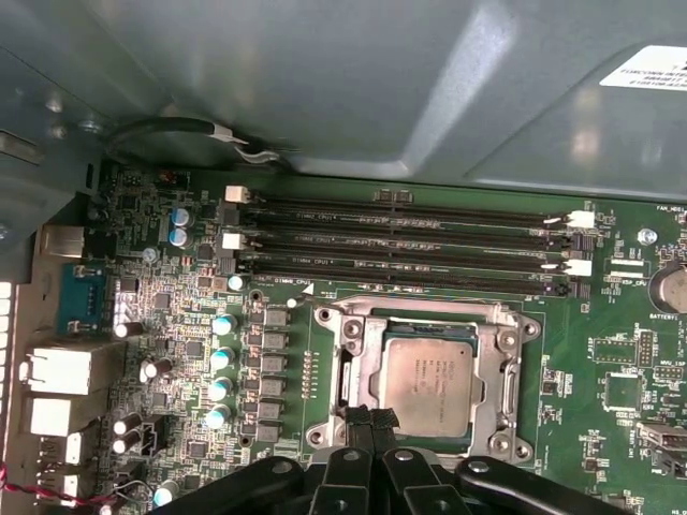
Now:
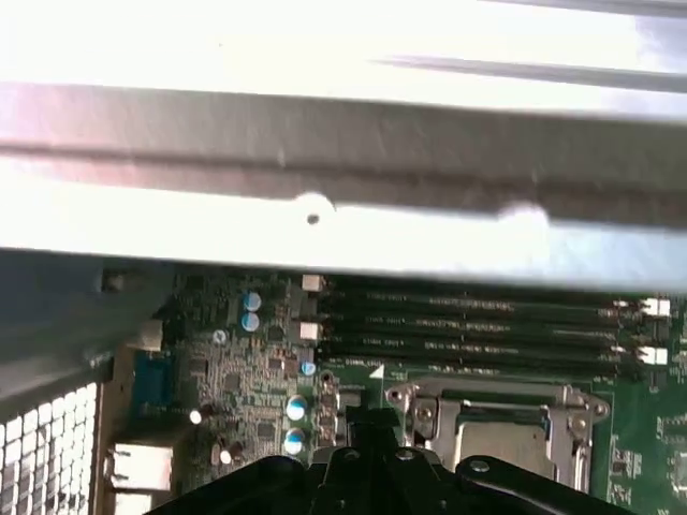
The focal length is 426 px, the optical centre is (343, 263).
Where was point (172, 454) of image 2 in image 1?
[90, 359]
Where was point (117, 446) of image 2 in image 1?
[35, 351]
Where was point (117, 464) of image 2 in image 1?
[35, 368]
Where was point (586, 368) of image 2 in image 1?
[515, 285]
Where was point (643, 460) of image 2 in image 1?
[574, 380]
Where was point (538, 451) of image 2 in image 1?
[466, 367]
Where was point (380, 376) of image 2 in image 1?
[309, 294]
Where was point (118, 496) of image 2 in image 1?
[36, 401]
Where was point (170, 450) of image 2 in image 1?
[88, 354]
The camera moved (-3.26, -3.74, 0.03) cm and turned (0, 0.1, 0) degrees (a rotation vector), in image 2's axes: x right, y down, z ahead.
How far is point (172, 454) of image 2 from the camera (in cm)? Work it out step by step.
Match in image 1: (90, 359)
Lens distortion: small
With the camera's turn undone = (90, 359) rotated by (0, -0.1, 0) degrees = (89, 359)
Disparity in y = 359 − 454 = -95 px
Pixels from centre = 359 − 263 = 96 px
Depth = (focal length × move down − pixels from centre × move ahead) / disparity = (426 × (-3.74) − 96 × 0.03) / (-95) = (-1593.24 − 2.88) / (-95) = -1596.12 / (-95) = 16.8 cm
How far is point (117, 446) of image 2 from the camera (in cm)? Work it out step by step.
Match in image 1: (35, 351)
Lens distortion: small
With the camera's turn undone = (35, 351) rotated by (0, -0.1, 0) degrees = (34, 351)
Disparity in y = 351 − 446 = -95 px
Pixels from centre = 351 − 263 = 88 px
Depth = (focal length × move down − pixels from centre × move ahead) / disparity = (426 × (-3.74) − 88 × 0.03) / (-95) = (-1593.24 − 2.64) / (-95) = -1595.88 / (-95) = 16.8 cm
